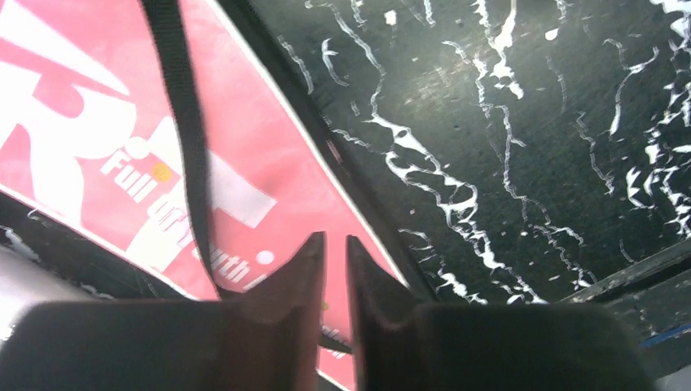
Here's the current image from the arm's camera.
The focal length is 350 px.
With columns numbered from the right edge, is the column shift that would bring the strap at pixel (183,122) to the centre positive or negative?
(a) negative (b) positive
(a)
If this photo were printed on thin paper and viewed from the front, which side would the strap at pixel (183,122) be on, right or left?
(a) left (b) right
(a)
